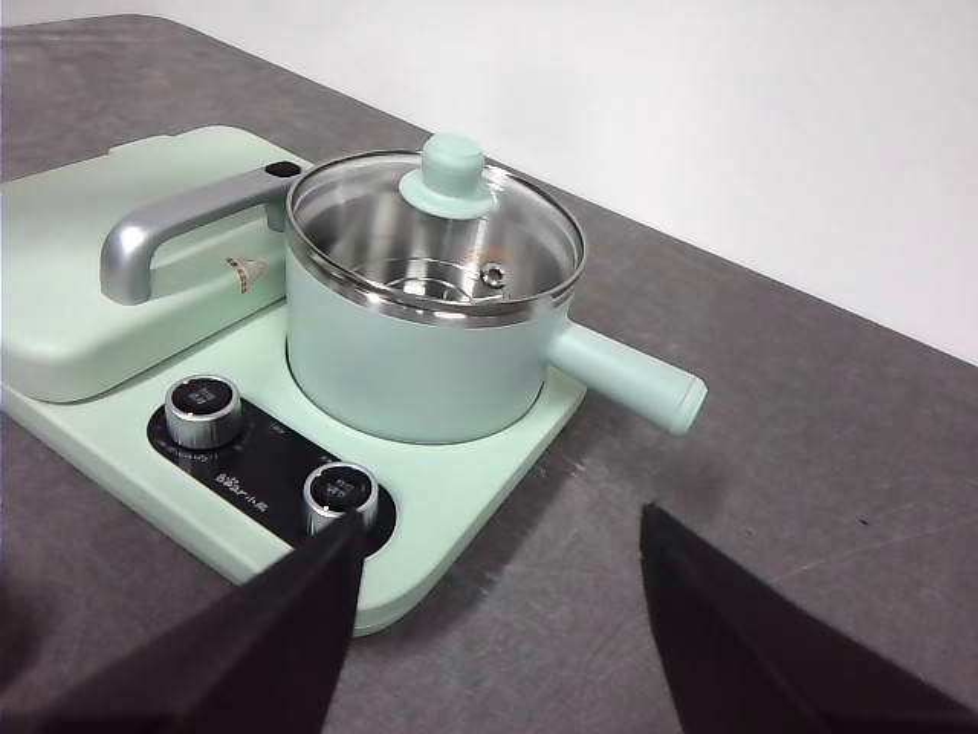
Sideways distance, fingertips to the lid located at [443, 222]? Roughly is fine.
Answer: Just about 3 centimeters left.
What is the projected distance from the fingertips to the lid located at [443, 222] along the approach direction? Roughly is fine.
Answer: Close to 28 centimeters.
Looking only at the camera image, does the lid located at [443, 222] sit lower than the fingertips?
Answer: No.
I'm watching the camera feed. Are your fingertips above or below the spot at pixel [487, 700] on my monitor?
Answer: The fingertips appear above the spot at pixel [487, 700] in the picture.
